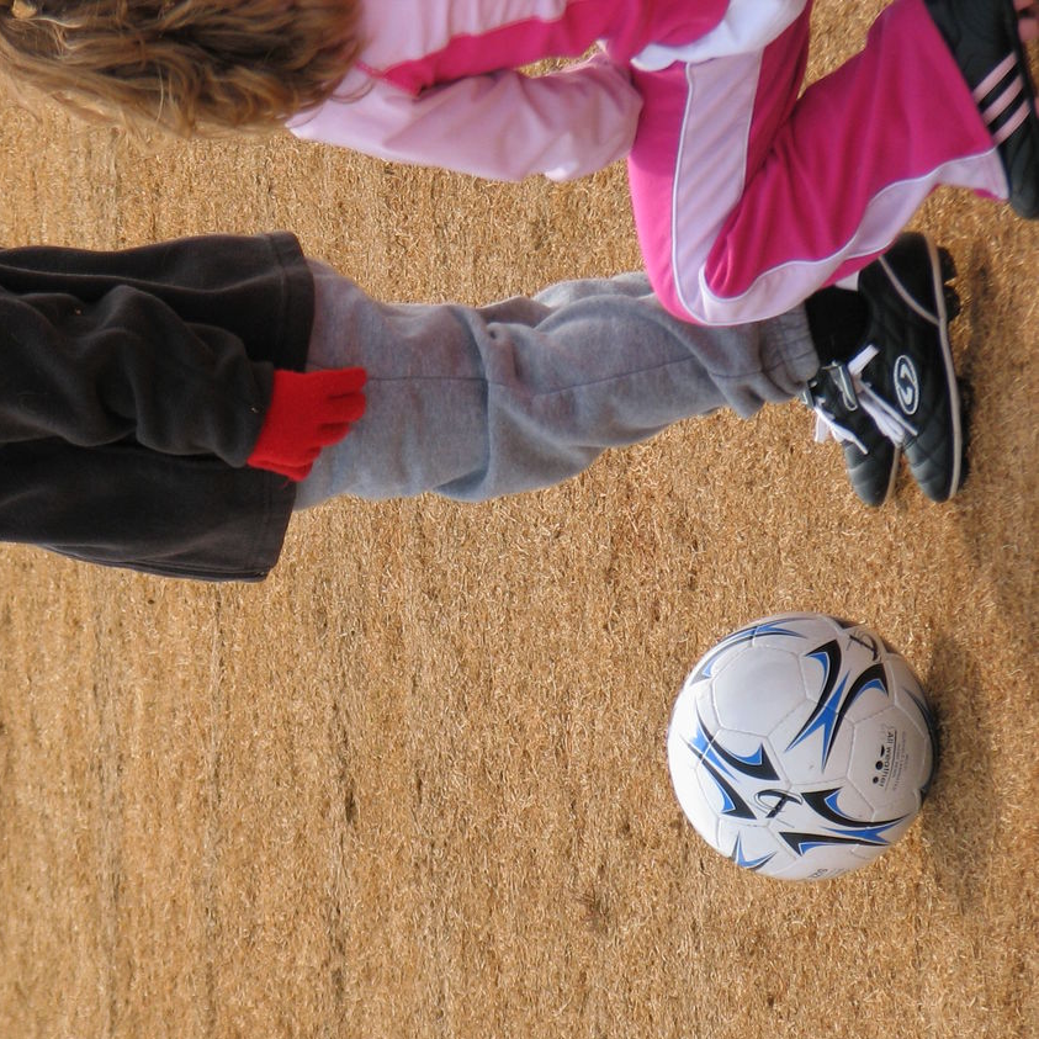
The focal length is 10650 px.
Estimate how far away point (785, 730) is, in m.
7.806
